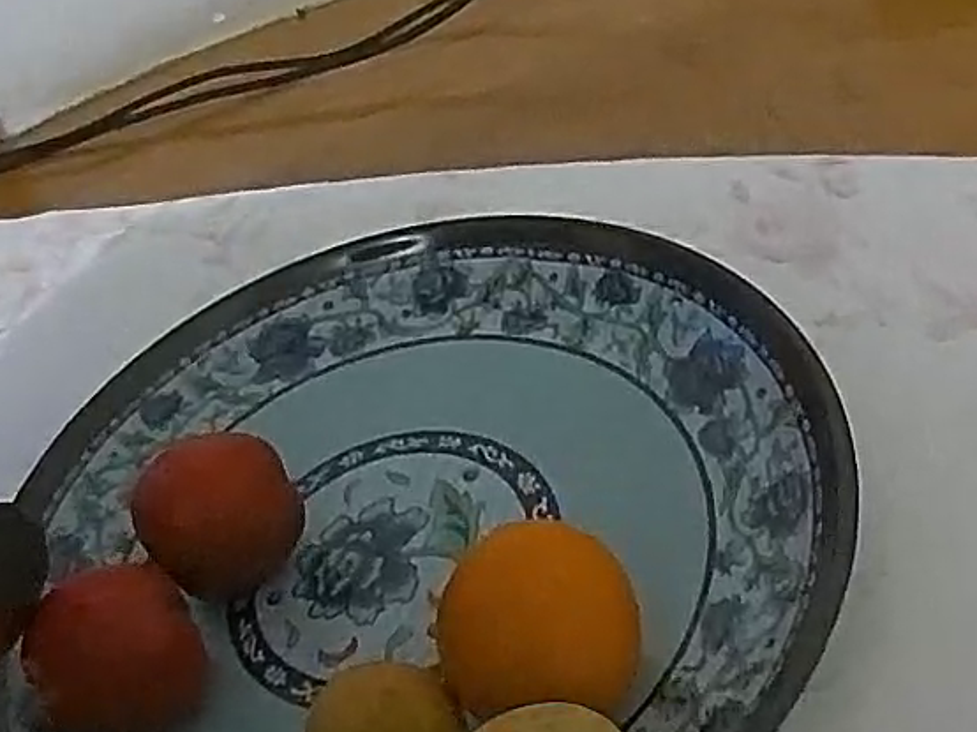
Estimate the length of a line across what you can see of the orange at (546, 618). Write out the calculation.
Real span: about 3.0 cm
Edges: (436, 620), (638, 617)
Apparent span = sqrt((638 - 436)^2 + (620 - 617)^2) = 202 px
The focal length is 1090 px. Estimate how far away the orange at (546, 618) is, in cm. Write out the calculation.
Depth = focal length * real span / apparent span = 1090 * 3.0 / 202 = 16.2 cm
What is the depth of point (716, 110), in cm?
31.4
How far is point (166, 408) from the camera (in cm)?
24.2
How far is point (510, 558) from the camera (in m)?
0.162
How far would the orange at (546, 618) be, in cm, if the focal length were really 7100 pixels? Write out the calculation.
Depth = focal length * real span / apparent span = 7100 * 3.0 / 202 = 105.4 cm
